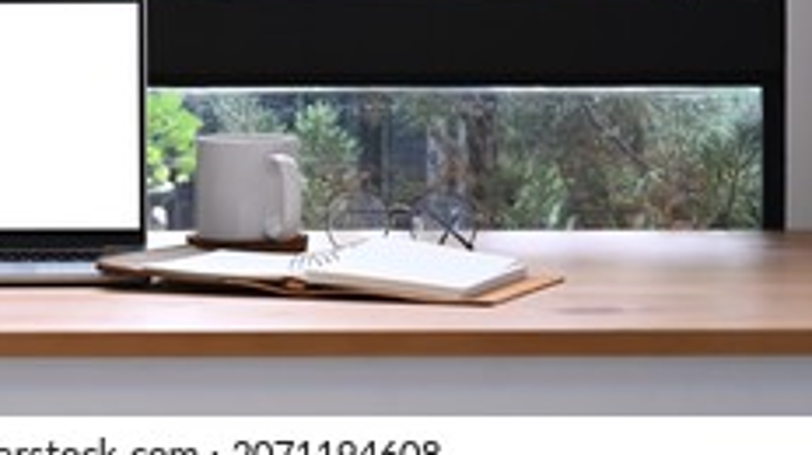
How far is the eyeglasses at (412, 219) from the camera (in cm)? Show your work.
Edge pixels: (325, 208), (478, 229)
Physical span ≈ 20.1 cm
Span in the image = √((478 − 325)² + (229 − 208)²) = 154 px
Focal length ≈ 2220 px
Distance = focal length × physical span / span in the image = 2220 × 20.1 / 154 = 289.8 cm
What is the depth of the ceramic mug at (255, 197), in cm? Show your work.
Edge pixels: (248, 133), (248, 247)
Physical span ≈ 13.2 cm
Span in the image = 247 − 133 = 114 px
Distance = focal length × physical span / span in the image = 2220 × 13.2 / 114 = 257.1 cm
